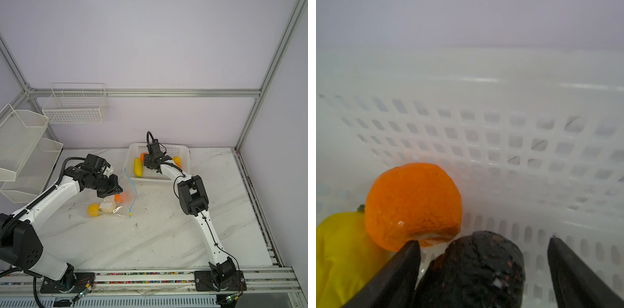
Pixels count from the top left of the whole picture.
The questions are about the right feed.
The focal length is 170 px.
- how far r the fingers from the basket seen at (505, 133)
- About 0.061 metres.
